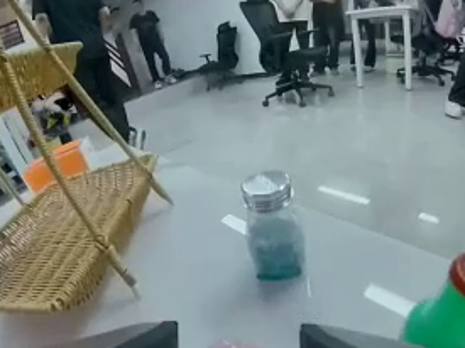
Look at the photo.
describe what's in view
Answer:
A small clear shaker with a silver lid and teal lower part sits on a white table beside a woven tiered basket, with a green item with a red top at the right edge and people and office chairs in the background.
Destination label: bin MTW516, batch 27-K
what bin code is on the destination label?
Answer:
The bin code is MTW516.
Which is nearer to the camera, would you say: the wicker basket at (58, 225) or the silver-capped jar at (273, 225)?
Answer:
The silver-capped jar
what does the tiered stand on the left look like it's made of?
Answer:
Woven wicker or rattan
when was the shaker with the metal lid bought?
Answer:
I can't tell from the photo when it was bought.
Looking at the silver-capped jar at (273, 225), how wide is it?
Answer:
~1.3 in
